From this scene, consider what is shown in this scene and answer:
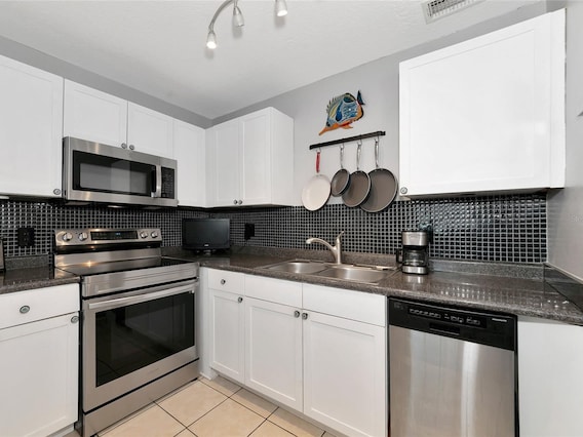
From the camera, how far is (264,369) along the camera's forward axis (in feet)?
5.58

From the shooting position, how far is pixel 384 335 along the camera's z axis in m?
1.29

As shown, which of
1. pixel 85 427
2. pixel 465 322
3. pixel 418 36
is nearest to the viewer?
pixel 465 322

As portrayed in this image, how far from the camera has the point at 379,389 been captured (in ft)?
4.28

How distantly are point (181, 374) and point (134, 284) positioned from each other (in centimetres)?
78

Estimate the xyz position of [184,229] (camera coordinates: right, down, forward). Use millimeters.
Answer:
(-1040, 105, 2494)

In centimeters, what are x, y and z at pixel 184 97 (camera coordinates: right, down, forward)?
(-104, -116, 249)

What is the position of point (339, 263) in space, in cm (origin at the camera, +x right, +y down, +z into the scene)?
(36, 34, 203)

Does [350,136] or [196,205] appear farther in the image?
[196,205]

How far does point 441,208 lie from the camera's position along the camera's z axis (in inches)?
69.5

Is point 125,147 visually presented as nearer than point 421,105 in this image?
No

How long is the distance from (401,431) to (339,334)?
484 millimetres

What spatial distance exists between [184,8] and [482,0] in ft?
5.37

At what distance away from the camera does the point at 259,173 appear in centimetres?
225

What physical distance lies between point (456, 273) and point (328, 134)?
1.36m

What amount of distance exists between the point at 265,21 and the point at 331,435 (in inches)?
95.6

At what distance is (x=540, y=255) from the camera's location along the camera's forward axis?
4.92 ft

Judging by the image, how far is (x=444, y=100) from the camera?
144 centimetres

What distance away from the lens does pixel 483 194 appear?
1.55 m

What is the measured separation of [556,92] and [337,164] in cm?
125

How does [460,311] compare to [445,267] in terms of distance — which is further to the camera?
[445,267]

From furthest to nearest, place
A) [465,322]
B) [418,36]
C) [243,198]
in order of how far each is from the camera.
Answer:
1. [243,198]
2. [418,36]
3. [465,322]

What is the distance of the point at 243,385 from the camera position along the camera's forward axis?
5.98ft
